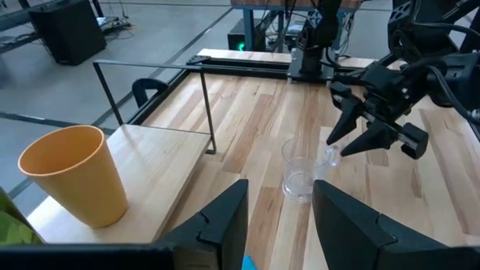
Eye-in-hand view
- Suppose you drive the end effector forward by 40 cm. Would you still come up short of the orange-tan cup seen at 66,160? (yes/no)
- No
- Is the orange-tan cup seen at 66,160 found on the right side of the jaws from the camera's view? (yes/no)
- No
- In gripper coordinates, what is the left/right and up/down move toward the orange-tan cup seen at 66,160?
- Left by 25.6 cm; down by 7.2 cm
